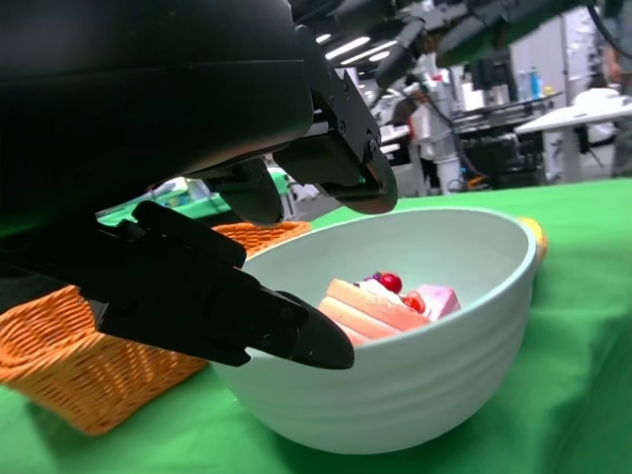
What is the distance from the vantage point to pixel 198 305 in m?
0.11

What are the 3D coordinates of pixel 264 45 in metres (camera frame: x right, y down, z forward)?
(-0.013, -0.044, 0.088)

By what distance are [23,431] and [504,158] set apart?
322.8 centimetres

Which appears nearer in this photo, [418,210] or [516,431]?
[516,431]

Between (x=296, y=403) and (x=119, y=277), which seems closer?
(x=119, y=277)

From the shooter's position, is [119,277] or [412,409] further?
[412,409]

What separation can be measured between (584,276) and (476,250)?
0.15 metres

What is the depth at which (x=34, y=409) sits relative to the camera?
1.135ft

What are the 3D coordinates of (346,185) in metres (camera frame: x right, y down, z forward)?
(0.010, -0.023, 0.173)

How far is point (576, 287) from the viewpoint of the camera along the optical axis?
328mm

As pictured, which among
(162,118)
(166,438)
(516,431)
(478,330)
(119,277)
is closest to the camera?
(162,118)

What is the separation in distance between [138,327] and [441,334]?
0.361ft

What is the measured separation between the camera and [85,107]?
6.2 centimetres

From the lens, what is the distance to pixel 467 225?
0.28m

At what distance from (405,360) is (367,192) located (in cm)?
7.4

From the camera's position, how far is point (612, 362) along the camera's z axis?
242 millimetres

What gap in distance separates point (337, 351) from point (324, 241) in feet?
0.64

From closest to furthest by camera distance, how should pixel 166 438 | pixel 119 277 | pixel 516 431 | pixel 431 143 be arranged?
1. pixel 119 277
2. pixel 516 431
3. pixel 166 438
4. pixel 431 143

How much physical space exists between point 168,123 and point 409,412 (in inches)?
5.93

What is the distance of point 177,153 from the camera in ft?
0.24

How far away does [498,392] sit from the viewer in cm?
23.6

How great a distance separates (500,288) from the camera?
0.16 meters

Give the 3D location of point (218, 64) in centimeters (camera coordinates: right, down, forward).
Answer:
(-2.1, -3.5, 7.8)
